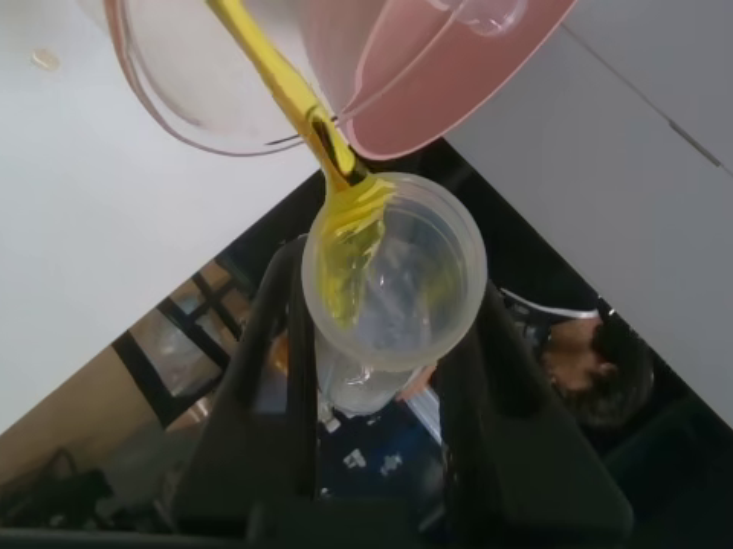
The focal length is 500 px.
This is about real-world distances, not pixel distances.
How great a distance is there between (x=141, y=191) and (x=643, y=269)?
1.711ft

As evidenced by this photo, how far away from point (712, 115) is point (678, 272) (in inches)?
8.36

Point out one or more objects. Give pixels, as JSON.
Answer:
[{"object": "beaker", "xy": [191, 93]}, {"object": "thin yellow stream", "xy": [281, 104]}]

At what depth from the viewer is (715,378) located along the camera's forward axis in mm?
594

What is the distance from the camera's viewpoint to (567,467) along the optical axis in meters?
0.072

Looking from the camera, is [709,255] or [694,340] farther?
[694,340]

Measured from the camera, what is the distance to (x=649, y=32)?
33.3 centimetres

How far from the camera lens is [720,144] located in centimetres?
35.2

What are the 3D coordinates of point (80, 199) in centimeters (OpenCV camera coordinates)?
(-13.4, -3.6, 22.3)

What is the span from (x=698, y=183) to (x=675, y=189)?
0.086 feet

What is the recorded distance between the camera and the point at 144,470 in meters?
2.142

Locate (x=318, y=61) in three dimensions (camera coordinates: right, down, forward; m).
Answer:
(-0.019, -0.081, 0.189)

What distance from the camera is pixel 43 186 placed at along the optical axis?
0.202 meters

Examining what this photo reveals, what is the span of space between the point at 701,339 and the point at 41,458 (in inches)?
91.22

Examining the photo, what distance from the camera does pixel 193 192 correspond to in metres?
0.285

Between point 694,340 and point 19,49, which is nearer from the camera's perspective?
point 19,49

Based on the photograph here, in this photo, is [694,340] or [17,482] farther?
[17,482]

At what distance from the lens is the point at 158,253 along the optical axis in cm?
31.3
